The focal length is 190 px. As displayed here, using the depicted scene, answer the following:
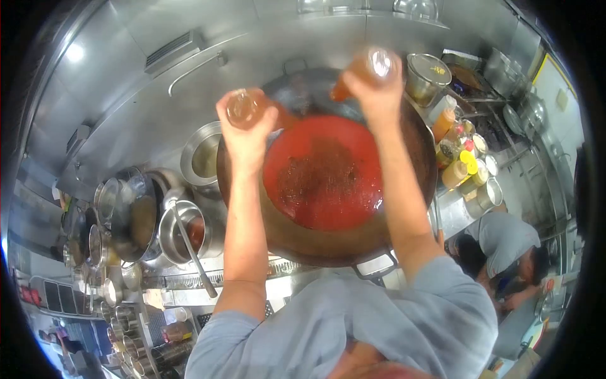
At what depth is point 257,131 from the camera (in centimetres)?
27.8

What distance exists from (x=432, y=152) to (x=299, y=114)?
1.608 ft

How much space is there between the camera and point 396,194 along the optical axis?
299 mm

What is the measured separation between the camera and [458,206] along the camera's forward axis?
0.612m

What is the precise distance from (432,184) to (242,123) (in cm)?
50.2

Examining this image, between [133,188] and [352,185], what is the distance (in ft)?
3.458

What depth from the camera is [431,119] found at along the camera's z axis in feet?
2.401

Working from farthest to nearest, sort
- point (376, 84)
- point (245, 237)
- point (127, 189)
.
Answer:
point (127, 189), point (245, 237), point (376, 84)

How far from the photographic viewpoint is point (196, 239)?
78.7 centimetres

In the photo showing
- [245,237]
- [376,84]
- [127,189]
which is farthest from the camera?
[127,189]

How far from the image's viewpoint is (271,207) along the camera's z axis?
1.979 feet

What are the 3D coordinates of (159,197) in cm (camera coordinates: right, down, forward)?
(-59.8, 2.6, 70.8)

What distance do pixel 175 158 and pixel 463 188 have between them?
164.0cm

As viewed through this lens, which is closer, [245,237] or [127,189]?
[245,237]

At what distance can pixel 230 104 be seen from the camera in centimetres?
25.9

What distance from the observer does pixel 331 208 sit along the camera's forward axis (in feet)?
1.886

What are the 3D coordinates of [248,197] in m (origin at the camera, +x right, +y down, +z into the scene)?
(-0.078, 0.010, 0.328)

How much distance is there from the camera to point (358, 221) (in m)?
0.551

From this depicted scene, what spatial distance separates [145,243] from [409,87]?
5.022 ft

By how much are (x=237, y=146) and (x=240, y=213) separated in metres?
0.113

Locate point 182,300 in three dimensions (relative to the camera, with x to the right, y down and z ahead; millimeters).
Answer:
(-501, 485, 659)
